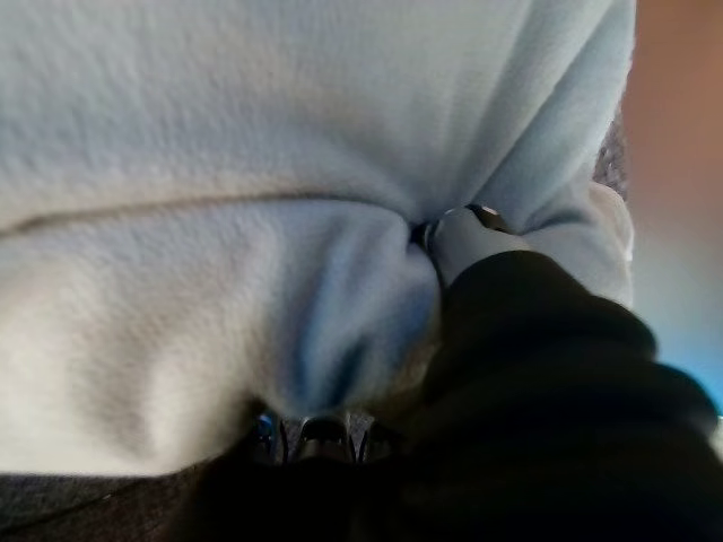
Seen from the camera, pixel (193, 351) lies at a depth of 0.064 metres.
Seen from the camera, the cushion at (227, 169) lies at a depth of 0.062 metres.
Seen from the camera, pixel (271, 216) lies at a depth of 0.066 metres.
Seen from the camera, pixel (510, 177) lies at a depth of 0.092 metres.
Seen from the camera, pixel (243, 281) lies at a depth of 0.064 metres.
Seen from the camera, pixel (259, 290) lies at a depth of 0.066 metres.
